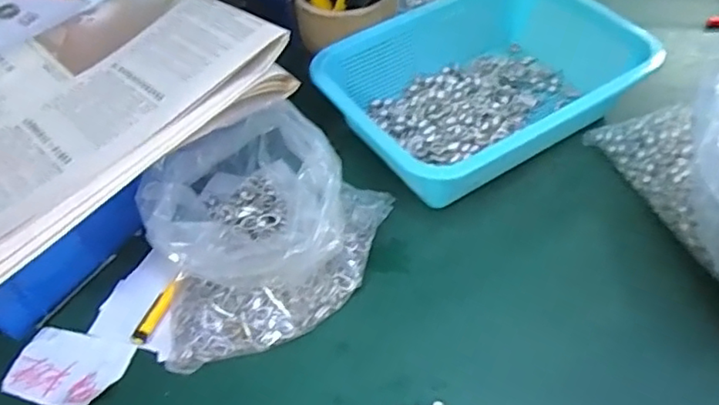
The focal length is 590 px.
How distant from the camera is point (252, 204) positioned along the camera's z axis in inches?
17.79

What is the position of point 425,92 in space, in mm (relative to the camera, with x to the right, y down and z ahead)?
(63, -105, 563)

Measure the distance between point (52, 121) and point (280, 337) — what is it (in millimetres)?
226

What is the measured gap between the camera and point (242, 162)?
0.459m

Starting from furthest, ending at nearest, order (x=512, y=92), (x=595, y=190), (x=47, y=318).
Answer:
(x=512, y=92), (x=595, y=190), (x=47, y=318)

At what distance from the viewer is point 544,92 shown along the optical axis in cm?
56.1

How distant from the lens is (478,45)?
618 mm

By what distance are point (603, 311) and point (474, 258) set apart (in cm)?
10.2

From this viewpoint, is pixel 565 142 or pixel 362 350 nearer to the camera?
pixel 362 350

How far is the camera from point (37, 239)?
370 millimetres

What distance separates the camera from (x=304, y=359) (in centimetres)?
40.7

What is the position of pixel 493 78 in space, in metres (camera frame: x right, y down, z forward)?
(0.132, -0.122, 0.575)

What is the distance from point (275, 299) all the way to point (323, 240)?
6.1cm

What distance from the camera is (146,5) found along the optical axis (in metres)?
0.519

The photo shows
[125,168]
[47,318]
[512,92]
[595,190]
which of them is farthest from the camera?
[512,92]

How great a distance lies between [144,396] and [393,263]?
0.645ft

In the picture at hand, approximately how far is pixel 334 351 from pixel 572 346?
0.167 m

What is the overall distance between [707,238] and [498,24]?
0.308 meters

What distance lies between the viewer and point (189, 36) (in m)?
0.456

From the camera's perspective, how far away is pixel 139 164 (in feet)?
1.317

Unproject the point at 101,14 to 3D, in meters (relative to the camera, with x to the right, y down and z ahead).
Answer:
(-0.218, -0.160, 0.511)

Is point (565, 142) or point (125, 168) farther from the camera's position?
point (565, 142)

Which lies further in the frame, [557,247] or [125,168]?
[557,247]
